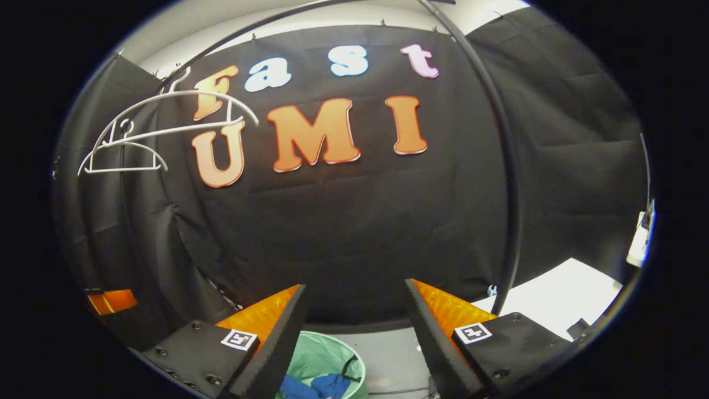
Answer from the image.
> Please verify whether the lens is less than 2000 millimetres from the black curved rail @ (510, 159).
yes
> please estimate depth for point (460, 82)
Use mm.
869
> Tell me how far it is between point (234, 309) and the black curved rail @ (510, 159). Use mm.
1795
> Please determine how far apart point (390, 91) and point (507, 147) are. Use mm.
682
